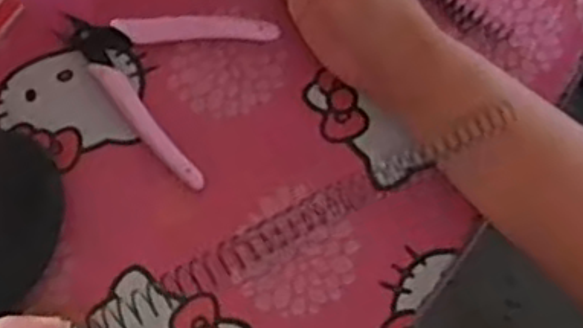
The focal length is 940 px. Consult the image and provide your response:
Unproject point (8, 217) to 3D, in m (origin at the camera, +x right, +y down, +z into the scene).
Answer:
(-0.142, 0.027, 0.461)

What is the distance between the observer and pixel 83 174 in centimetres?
49.4

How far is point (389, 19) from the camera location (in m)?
0.46

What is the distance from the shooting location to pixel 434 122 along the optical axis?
0.47 meters

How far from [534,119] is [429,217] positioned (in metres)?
0.07

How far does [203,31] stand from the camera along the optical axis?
0.52 metres

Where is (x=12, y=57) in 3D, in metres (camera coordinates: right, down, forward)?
(-0.157, -0.060, 0.516)

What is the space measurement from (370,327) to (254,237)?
74 mm

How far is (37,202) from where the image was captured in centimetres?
46.5

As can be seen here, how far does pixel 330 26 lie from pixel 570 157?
0.13 metres

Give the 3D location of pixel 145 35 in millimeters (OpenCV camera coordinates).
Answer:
(-82, -72, 518)

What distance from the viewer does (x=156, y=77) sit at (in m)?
0.52

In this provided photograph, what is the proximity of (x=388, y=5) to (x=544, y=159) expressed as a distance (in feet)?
0.34

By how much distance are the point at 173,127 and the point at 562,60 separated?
0.22 m

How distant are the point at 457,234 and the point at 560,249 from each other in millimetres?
53

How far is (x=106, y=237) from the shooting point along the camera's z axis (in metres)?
0.48

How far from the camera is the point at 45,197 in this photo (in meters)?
0.47

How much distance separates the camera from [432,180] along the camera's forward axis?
490 mm

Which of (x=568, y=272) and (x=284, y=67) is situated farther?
(x=284, y=67)
